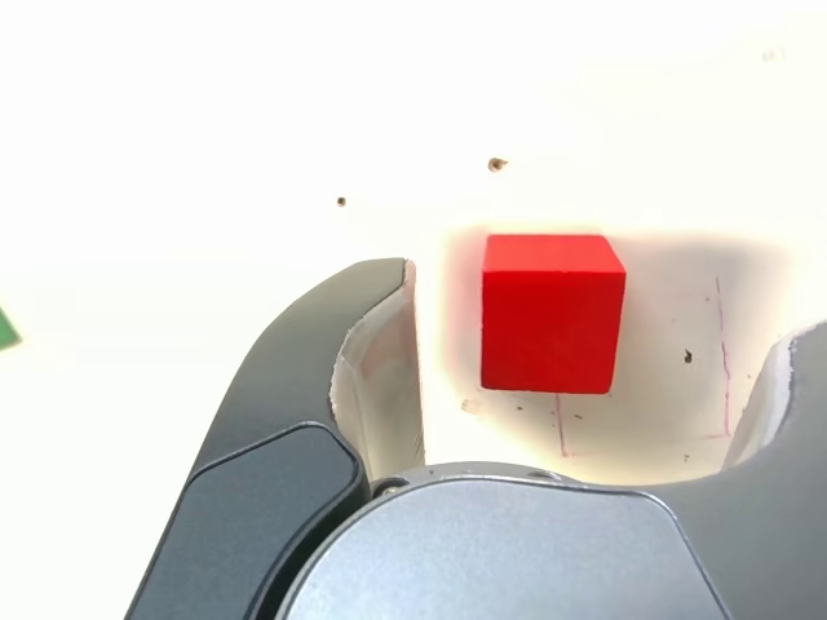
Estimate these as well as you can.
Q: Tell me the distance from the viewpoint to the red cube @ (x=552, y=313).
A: 148 mm
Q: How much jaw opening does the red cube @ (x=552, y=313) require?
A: 40 mm
